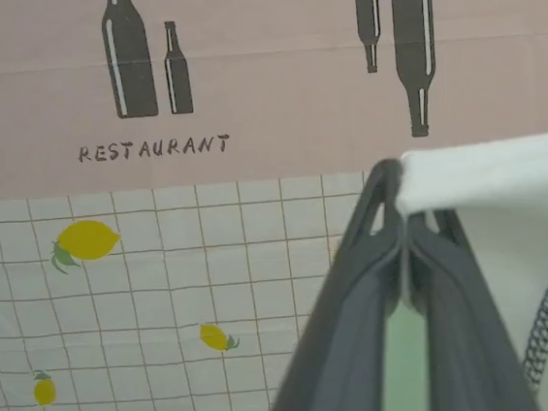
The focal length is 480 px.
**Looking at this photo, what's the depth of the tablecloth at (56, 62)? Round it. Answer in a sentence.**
The z-distance from the camera to the tablecloth at (56, 62) is 57 centimeters.

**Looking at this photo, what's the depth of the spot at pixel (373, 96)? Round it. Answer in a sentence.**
The z-distance from the camera to the spot at pixel (373, 96) is 52 centimeters.

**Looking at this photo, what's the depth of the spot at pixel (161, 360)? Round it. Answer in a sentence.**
The z-distance from the camera to the spot at pixel (161, 360) is 67 centimeters.

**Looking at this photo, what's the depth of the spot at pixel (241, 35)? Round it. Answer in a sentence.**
The z-distance from the camera to the spot at pixel (241, 35) is 53 centimeters.

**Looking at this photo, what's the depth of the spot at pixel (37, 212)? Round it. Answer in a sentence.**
The z-distance from the camera to the spot at pixel (37, 212) is 64 centimeters.

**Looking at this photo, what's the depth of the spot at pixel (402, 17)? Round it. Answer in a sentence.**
The z-distance from the camera to the spot at pixel (402, 17) is 49 centimeters.

